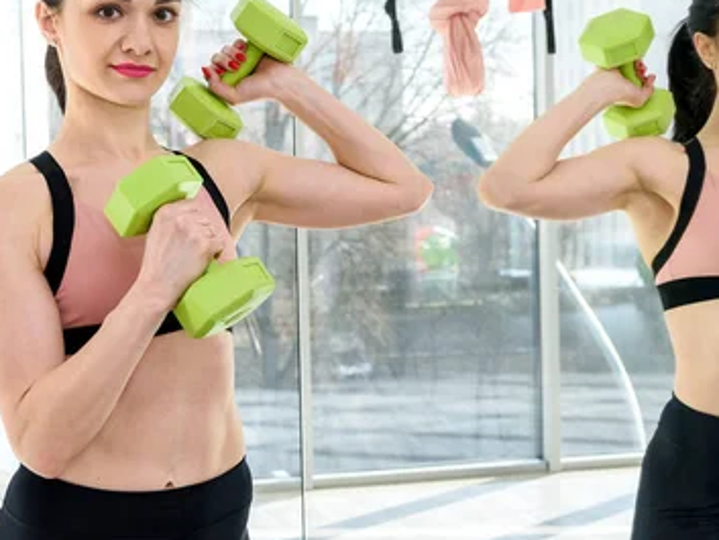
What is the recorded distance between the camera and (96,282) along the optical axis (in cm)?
138

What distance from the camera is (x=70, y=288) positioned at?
1.37 m

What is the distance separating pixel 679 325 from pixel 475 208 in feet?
3.67

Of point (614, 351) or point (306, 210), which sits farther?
point (614, 351)

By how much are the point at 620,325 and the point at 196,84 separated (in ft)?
2.90

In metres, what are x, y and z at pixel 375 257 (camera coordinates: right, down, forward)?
(0.05, -0.04, 3.32)

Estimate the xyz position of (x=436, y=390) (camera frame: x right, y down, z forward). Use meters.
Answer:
(0.22, 0.34, 3.17)

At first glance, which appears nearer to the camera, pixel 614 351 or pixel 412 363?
pixel 614 351

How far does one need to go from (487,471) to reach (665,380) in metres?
0.86

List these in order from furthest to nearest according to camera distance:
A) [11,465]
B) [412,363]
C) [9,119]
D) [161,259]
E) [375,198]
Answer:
[412,363], [9,119], [11,465], [375,198], [161,259]

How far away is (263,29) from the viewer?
5.13ft

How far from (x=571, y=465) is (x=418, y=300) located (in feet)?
3.31

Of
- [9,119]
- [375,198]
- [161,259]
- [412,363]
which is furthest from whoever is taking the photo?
[412,363]

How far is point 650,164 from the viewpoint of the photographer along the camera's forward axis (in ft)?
5.81

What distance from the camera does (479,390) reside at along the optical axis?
109 inches

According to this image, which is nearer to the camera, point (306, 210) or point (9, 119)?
point (306, 210)

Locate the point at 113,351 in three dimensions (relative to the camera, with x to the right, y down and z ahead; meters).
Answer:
(-0.28, 0.09, 1.25)

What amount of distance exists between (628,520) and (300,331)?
104 cm

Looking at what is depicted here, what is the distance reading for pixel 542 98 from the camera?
215cm

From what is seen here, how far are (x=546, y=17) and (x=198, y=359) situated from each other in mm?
1070

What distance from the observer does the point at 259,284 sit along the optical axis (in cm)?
130

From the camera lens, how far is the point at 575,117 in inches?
70.2

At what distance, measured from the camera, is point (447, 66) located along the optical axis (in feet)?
7.69
